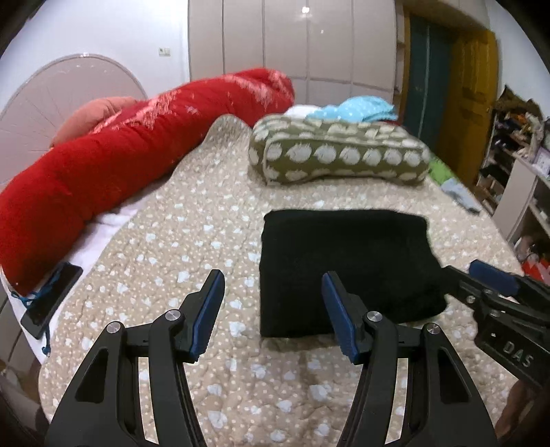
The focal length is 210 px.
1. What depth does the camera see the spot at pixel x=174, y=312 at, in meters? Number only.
0.075
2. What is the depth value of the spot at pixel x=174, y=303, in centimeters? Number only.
21.6
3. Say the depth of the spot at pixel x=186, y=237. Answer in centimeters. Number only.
30.0
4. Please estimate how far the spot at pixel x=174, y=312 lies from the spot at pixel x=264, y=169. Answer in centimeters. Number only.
35.4
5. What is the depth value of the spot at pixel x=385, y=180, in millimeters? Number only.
424
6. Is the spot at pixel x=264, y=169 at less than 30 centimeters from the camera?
no
